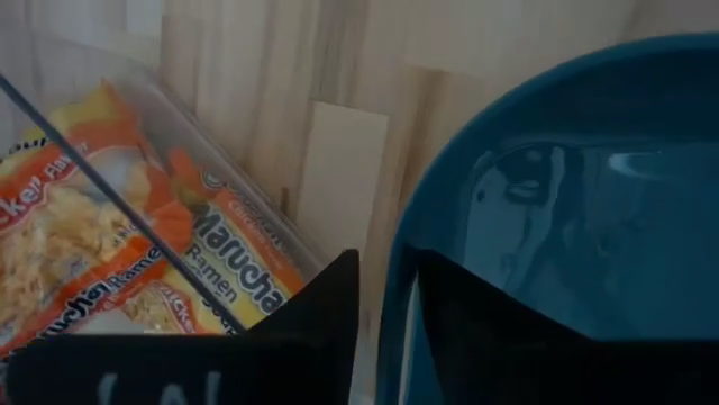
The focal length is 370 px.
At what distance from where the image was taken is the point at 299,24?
190 mm

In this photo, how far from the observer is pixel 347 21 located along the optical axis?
0.606 ft

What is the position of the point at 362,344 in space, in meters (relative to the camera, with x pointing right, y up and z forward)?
(0.000, -0.086, 0.226)

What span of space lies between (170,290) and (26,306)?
0.059 meters

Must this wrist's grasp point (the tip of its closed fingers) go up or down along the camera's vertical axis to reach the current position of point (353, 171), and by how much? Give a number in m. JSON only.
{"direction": "up", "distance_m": 0.038}

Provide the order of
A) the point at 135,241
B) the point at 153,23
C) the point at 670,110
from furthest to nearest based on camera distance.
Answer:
the point at 153,23 → the point at 135,241 → the point at 670,110

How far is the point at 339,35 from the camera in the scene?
187mm

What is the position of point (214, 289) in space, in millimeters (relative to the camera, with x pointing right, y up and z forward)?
(-74, -42, 182)

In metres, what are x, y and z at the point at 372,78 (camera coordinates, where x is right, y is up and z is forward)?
(0.005, 0.066, 0.189)

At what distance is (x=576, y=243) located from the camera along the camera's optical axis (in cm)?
17.2

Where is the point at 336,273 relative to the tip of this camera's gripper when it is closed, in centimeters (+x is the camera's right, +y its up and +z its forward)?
(-1.6, 0.3, -2.4)

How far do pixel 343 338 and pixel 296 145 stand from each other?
154 millimetres

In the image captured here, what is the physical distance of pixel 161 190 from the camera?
0.175 metres

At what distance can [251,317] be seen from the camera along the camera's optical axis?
0.183m

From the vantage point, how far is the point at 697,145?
15.0cm

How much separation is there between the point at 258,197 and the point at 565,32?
0.180 meters

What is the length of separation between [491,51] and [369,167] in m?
0.083

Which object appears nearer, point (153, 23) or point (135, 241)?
point (135, 241)

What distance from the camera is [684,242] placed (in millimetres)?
162

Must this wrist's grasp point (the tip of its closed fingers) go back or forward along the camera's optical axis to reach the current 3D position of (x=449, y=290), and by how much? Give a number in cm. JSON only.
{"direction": "back", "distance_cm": 3.0}

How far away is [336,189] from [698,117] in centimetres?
16.3

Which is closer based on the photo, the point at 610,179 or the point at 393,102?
the point at 610,179

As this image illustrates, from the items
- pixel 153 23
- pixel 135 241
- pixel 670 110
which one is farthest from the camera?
pixel 153 23

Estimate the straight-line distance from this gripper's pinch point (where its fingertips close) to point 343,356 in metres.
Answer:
0.044

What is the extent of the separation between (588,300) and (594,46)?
121mm

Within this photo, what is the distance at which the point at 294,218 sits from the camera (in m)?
0.216

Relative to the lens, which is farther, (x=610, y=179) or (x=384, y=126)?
(x=384, y=126)
